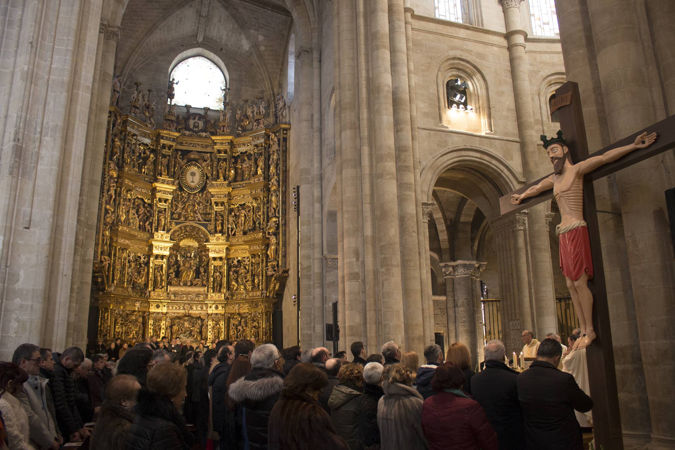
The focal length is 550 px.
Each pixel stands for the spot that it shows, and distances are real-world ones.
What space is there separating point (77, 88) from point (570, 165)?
1003 centimetres

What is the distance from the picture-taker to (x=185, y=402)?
862cm

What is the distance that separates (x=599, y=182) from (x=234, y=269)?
768 inches

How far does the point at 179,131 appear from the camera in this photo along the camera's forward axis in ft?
81.1

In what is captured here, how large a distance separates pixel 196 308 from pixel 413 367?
19.7 m

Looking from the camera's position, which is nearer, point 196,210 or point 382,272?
point 382,272

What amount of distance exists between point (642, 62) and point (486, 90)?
1152 cm

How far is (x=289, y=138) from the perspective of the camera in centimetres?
2391

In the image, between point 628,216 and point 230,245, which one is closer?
point 628,216

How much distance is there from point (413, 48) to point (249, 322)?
12818 mm

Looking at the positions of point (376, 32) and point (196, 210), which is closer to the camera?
point (376, 32)

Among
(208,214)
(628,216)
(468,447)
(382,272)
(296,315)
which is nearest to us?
(468,447)

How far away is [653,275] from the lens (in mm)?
5223

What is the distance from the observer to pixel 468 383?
5160mm

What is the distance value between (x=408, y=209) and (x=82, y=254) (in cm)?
883

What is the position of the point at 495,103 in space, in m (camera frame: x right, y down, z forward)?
(4.83, -3.74, 16.95)

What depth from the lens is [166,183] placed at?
23703mm

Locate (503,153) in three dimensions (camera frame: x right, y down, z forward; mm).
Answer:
(4955, -2140, 16531)

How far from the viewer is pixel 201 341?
22656 millimetres

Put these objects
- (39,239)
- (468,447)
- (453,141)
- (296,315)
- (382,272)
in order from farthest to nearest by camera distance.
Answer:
(296,315) → (453,141) → (382,272) → (39,239) → (468,447)

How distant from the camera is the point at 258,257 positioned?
76.9ft

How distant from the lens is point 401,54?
48.7 feet

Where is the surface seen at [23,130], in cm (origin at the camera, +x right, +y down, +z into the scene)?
(-571, -172, 1007)
